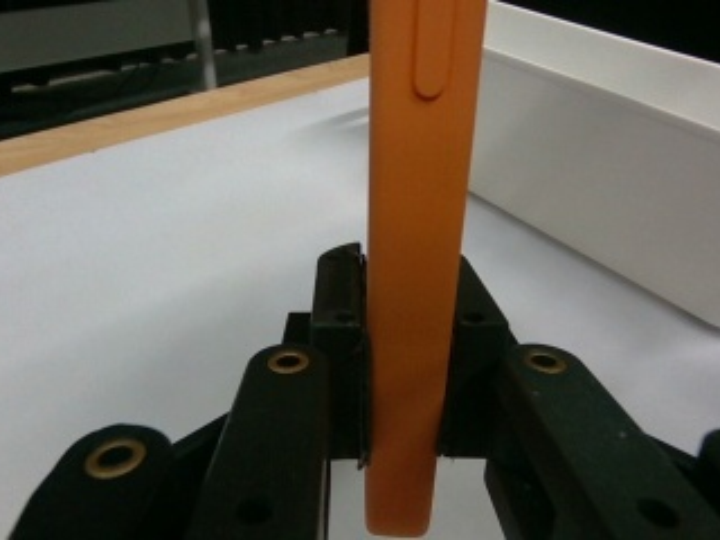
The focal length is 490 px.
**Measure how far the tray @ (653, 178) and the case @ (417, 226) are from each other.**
223 mm

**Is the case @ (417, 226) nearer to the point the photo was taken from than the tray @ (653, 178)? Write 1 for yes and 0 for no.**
1

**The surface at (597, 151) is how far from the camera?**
256 mm

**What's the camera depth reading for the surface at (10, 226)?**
275 mm

